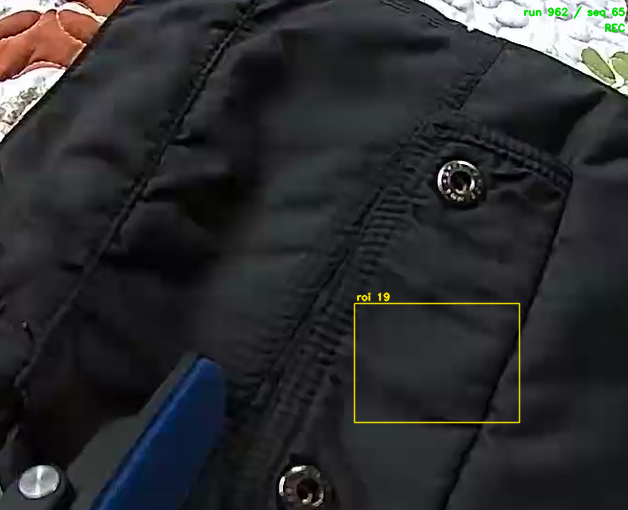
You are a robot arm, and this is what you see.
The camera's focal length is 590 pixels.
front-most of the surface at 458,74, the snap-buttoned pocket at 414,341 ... The snap-buttoned pocket at 414,341
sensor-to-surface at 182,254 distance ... 13.1 cm
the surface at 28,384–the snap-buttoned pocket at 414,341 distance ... 8.4 cm
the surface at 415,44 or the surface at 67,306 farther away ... The surface at 415,44
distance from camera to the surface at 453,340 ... 13.0 cm
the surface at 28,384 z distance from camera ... 10.4 cm
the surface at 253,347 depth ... 12.8 cm
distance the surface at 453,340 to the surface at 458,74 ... 7.7 cm
